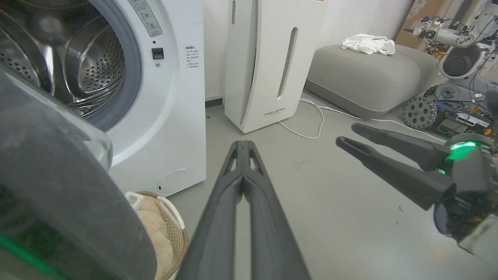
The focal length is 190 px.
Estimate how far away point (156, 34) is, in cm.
37.4
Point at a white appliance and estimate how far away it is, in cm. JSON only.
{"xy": [275, 25], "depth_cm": 68.6}
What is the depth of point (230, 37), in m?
0.802
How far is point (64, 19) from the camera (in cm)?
52.6
